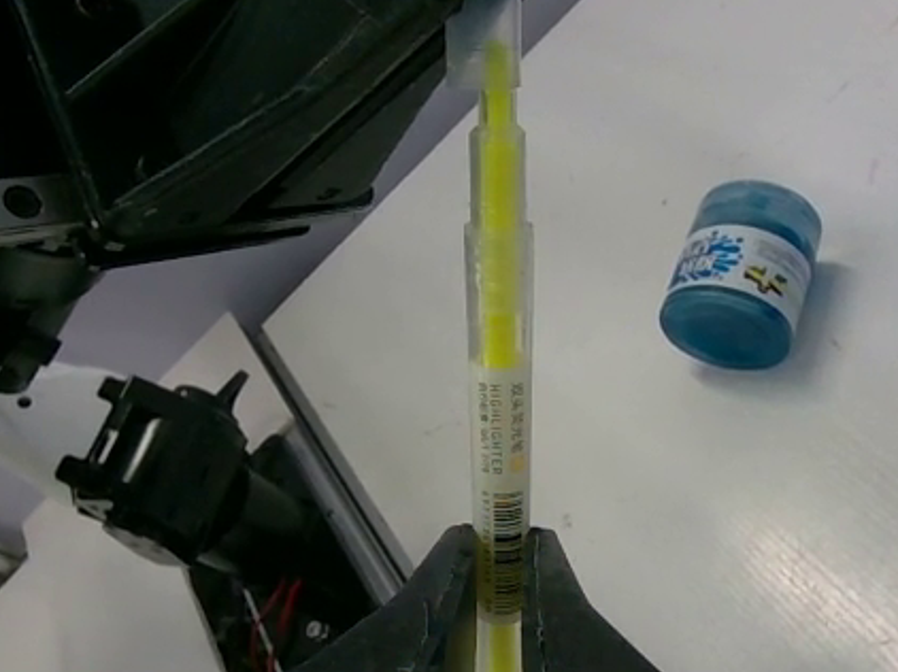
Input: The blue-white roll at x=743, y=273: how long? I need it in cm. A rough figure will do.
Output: 9 cm
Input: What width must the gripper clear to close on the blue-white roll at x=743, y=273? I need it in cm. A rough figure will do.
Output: 6 cm
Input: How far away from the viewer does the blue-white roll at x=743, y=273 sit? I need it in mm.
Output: 378 mm
